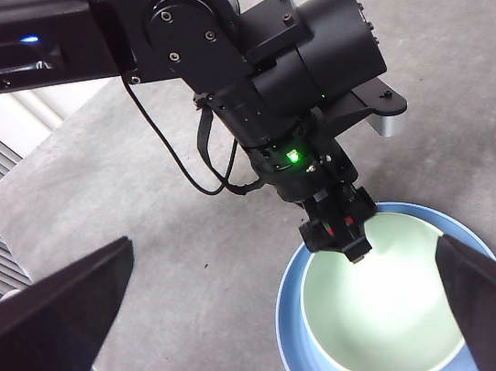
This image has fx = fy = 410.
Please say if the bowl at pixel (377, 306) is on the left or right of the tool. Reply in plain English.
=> The lateral correction needed for the bowl at pixel (377, 306) is to the right.
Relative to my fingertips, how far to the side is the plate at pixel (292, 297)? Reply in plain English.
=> Taken left-right from the claw, the plate at pixel (292, 297) is located 0.7 cm right.
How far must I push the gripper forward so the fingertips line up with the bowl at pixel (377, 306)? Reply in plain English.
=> The bowl at pixel (377, 306) lies ahead of the gripper tips, along the gripper axis, by 18.7 cm.
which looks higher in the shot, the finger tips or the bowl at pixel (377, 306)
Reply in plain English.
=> In the shot, the finger tips appear higher than the bowl at pixel (377, 306).
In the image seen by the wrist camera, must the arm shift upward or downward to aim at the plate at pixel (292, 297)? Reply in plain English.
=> To be aimed dead at the plate at pixel (292, 297), I should move in my camera view down.
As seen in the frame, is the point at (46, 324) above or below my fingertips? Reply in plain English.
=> In the frame, the point at (46, 324) is below the fingertips.
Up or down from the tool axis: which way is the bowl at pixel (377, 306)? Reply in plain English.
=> To aim directly at the bowl at pixel (377, 306), the end effector must shift, in its own frame, down.
